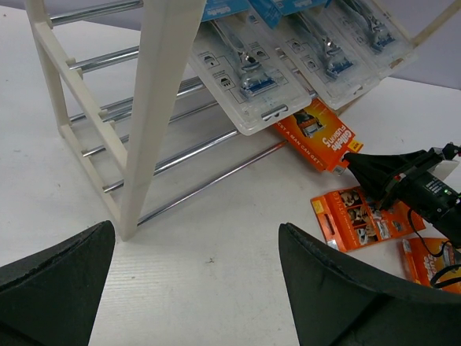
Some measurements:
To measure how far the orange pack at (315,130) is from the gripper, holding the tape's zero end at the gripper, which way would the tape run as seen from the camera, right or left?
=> Right.
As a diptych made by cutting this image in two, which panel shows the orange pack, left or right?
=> Right.
